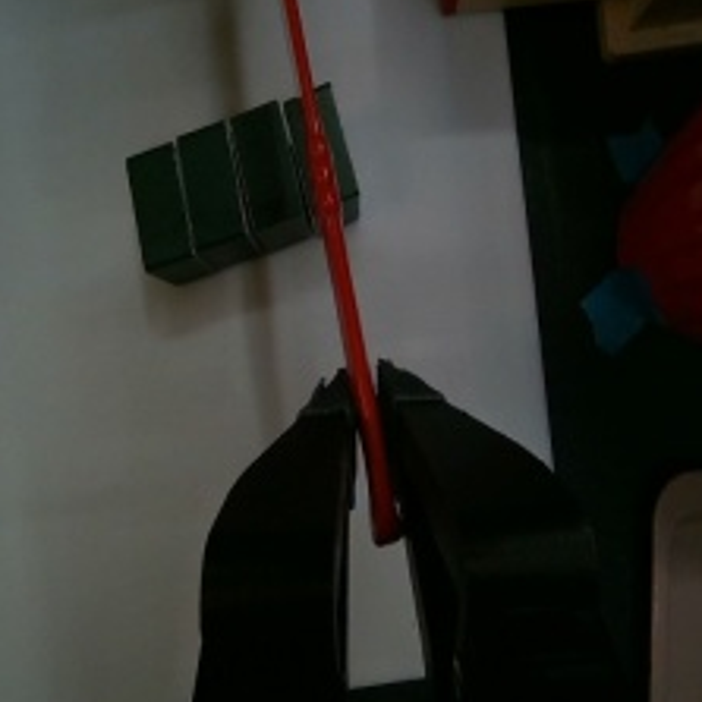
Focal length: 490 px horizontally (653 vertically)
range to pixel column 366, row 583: 230 mm
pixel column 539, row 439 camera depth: 230 mm
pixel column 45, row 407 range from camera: 234 mm
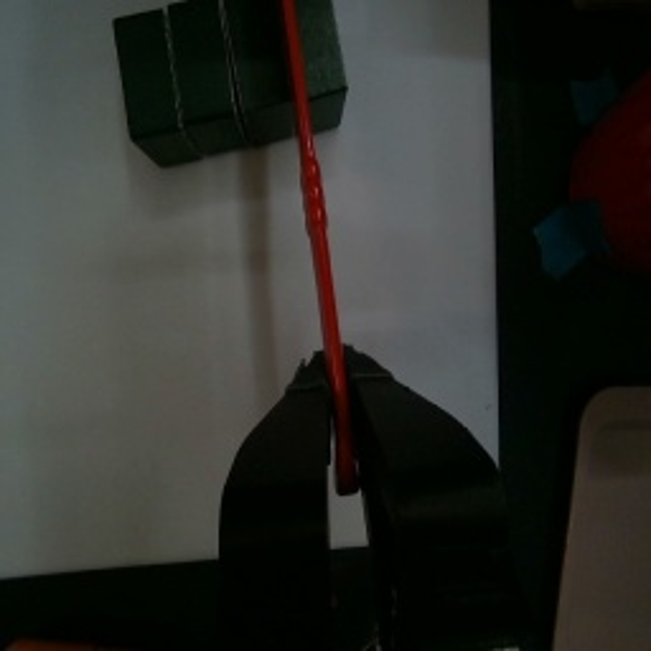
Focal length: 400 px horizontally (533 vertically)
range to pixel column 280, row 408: 100 mm
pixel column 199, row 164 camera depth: 197 mm
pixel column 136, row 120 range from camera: 158 mm
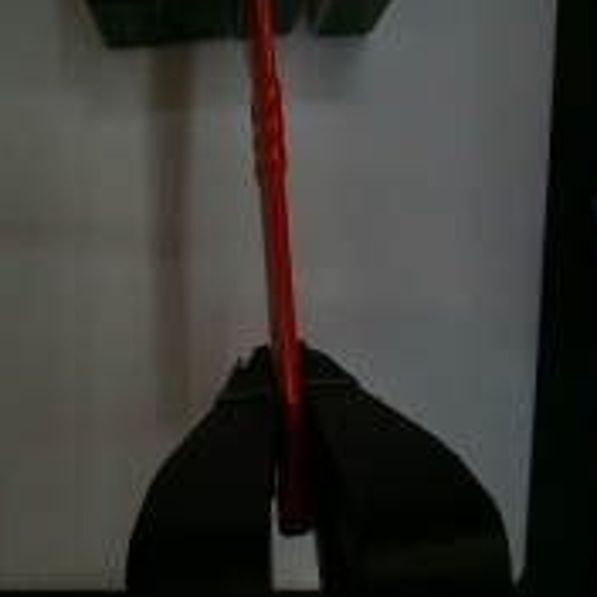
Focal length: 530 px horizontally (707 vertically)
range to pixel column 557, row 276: 220 mm
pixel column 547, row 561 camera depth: 223 mm
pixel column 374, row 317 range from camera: 208 mm
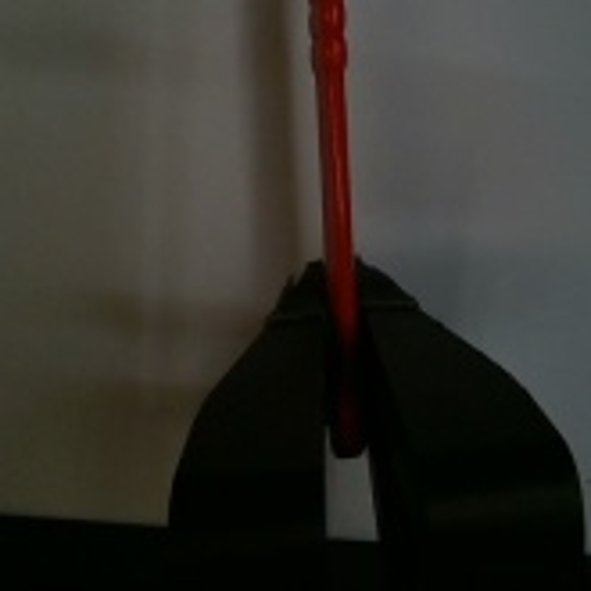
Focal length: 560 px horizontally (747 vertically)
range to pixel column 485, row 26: 141 mm
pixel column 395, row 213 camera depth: 151 mm
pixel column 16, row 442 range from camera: 161 mm
